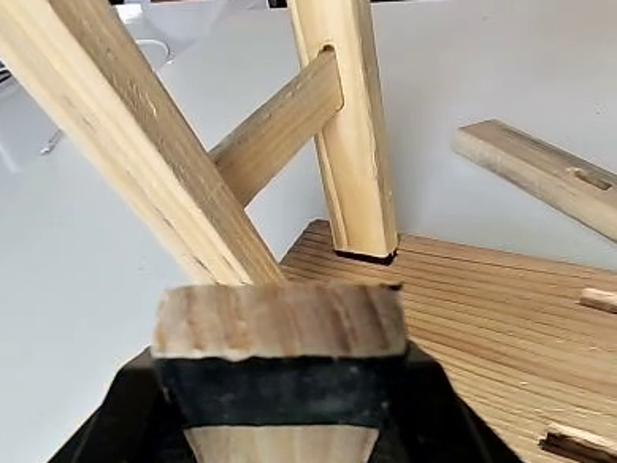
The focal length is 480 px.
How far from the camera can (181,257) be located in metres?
0.17

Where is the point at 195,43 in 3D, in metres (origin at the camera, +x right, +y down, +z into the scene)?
(-0.168, -0.272, 0.753)

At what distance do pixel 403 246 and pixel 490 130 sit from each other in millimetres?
146

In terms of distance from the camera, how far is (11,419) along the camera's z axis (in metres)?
0.26

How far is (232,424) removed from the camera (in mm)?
68

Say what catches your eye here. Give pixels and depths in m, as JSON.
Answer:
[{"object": "short crossbar", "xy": [279, 422], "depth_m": 0.068}]

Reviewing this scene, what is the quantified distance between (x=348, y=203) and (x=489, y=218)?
115mm

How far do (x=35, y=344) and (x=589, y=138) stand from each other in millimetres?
429

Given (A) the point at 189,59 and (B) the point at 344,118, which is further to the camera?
(A) the point at 189,59

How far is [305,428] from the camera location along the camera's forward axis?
0.226 feet

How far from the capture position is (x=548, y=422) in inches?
7.96

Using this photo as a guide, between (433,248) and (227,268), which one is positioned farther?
(433,248)

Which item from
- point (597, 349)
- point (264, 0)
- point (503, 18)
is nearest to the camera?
point (597, 349)

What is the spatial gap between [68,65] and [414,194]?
28.2cm

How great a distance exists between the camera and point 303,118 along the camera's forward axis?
23.0 cm

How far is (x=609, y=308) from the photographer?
25.1cm

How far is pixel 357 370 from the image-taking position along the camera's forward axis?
0.06 metres

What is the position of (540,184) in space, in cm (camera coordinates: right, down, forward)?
(15.2, -2.9, 34.3)
